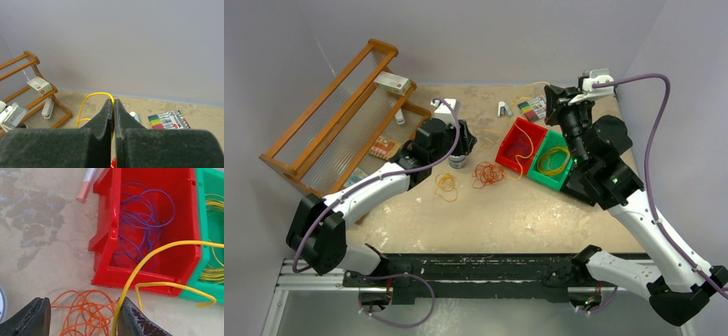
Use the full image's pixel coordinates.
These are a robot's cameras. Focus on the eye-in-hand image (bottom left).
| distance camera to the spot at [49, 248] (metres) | 0.354 |
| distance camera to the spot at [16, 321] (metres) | 0.102 |
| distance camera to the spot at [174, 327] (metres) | 0.392 |
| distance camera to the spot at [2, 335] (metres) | 0.088 |
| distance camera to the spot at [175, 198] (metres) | 0.407 |
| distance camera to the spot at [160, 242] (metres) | 0.420 |
